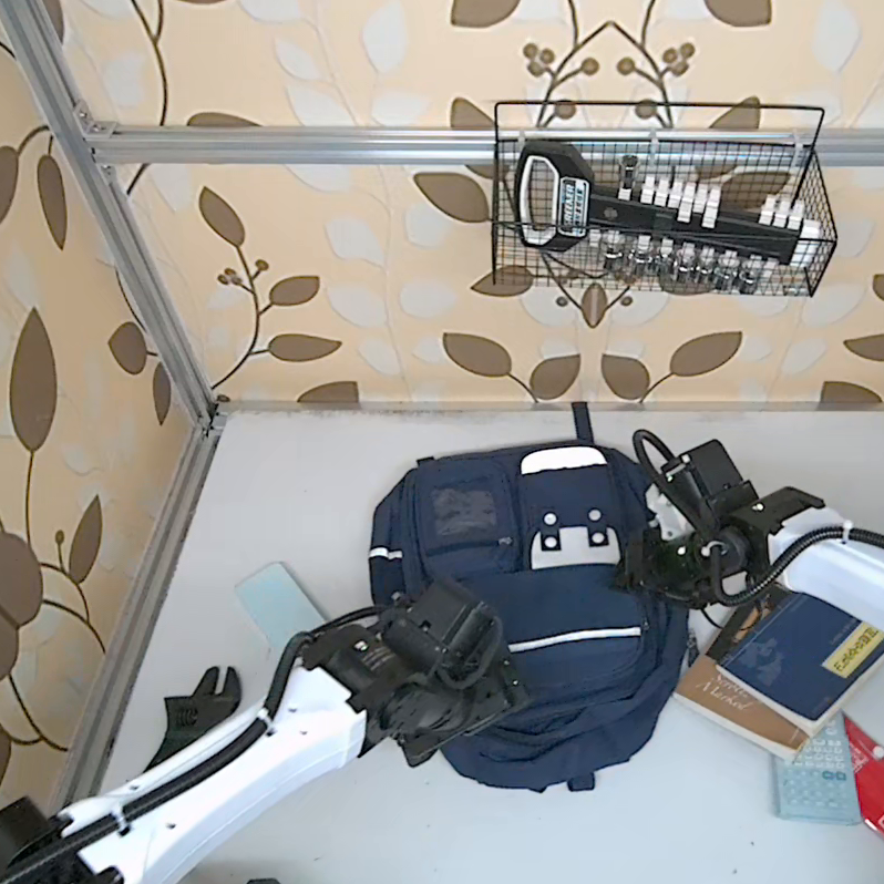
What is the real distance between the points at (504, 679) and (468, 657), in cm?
10.3
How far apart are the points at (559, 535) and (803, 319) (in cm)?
46.9
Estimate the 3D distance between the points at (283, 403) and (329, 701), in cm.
80.7
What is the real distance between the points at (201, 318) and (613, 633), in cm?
73.1
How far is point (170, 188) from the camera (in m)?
1.01
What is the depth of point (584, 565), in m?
1.02
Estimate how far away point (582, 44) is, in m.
0.87
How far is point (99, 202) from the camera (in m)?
0.98
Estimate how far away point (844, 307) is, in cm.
112.4
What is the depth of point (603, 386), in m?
1.24
